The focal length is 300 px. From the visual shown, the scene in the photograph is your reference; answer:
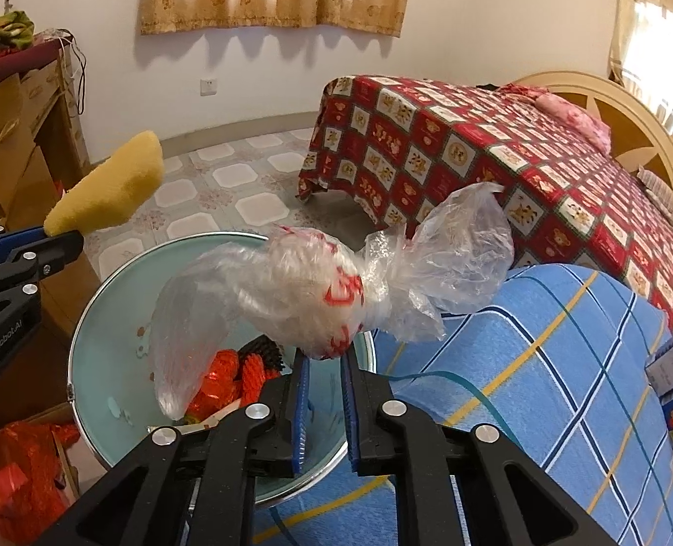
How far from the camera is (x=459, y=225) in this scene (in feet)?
0.37

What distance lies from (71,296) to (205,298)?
0.63 m

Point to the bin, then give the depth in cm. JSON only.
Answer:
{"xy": [94, 318], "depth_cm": 18.4}

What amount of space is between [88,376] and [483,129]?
0.86m

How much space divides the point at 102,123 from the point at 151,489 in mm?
1653

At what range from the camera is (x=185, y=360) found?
111 millimetres

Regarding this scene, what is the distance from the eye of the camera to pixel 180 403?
0.12 metres

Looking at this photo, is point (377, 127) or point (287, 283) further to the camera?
point (377, 127)

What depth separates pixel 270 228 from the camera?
1.15 meters

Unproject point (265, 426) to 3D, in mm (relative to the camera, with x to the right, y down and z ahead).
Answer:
(-19, 41, 72)

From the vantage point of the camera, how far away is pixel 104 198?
0.12 metres

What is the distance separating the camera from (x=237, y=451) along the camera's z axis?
0.197 ft

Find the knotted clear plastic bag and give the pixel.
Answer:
(326, 293)

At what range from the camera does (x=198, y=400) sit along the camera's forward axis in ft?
0.82

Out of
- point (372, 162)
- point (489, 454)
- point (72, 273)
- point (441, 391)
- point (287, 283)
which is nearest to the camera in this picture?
point (489, 454)

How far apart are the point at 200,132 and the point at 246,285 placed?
66.55 inches

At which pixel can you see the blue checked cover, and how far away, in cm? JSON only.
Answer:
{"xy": [548, 372], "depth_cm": 19.6}

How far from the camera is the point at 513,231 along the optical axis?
592 mm

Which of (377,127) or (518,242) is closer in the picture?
(518,242)

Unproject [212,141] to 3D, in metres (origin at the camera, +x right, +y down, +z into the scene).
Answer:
(-0.691, -0.749, 1.505)
